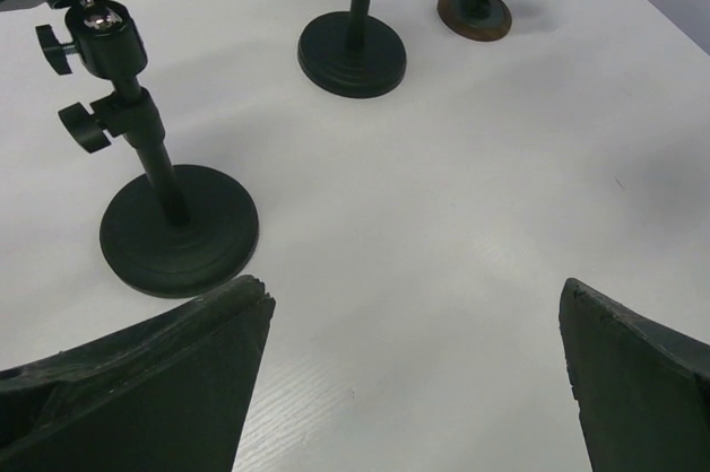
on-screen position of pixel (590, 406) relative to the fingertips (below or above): below
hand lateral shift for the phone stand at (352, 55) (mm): left by 75
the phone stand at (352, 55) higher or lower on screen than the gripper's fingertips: higher
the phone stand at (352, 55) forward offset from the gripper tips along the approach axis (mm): 366
